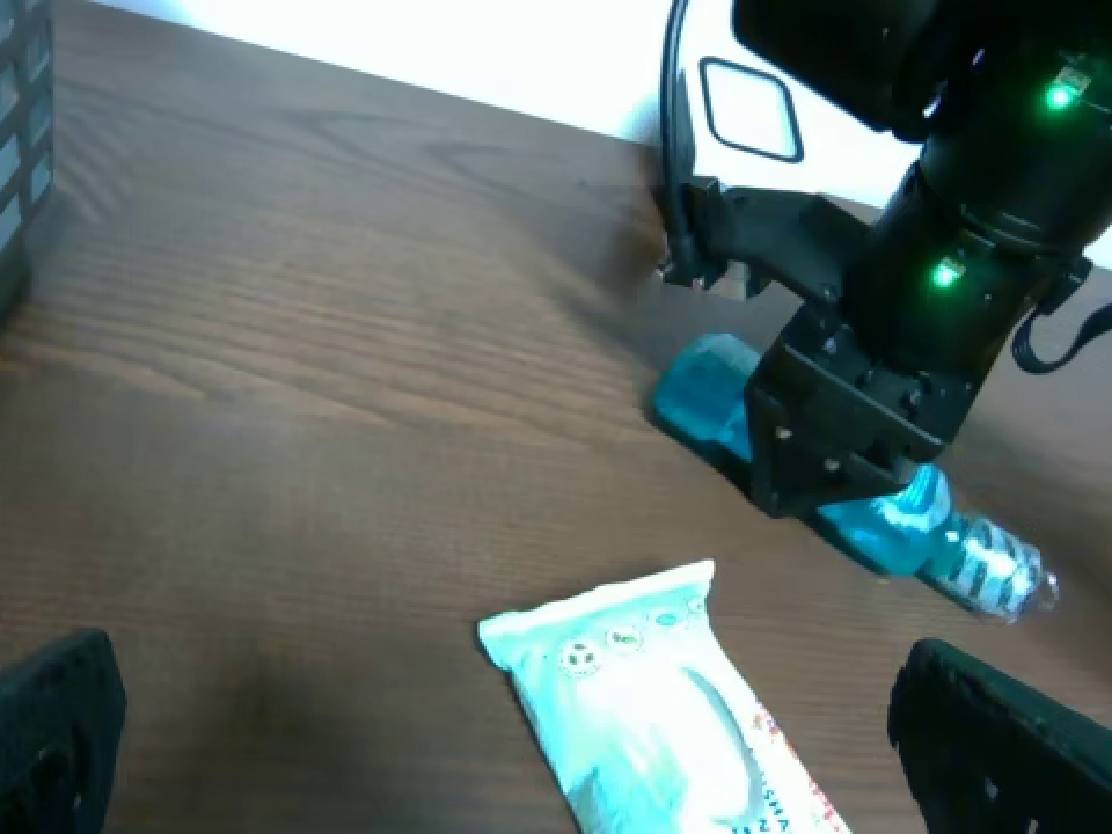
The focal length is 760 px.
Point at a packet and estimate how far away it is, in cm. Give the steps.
Pixel: (672, 761)
Endpoints: (558, 779), (746, 684)
Apparent span = √((746 − 558)² + (779 − 684)²) = 211 px
Physical span ≈ 6.2 cm
Depth = focal length × physical span / apparent span = 760 × 6.2 / 211 = 22.3 cm
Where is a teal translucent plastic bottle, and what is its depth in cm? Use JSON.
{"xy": [904, 531], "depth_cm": 30.5}
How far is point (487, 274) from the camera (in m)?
0.401
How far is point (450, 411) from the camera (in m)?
0.322
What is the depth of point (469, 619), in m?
0.255
